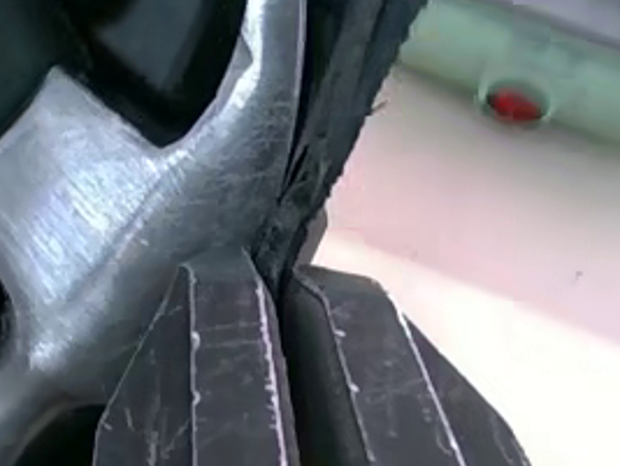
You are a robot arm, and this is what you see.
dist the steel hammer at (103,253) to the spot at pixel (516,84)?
27.6 centimeters

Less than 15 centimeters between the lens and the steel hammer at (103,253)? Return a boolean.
true

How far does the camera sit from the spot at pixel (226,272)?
8.4 centimeters

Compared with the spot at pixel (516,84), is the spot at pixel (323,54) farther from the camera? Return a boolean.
false

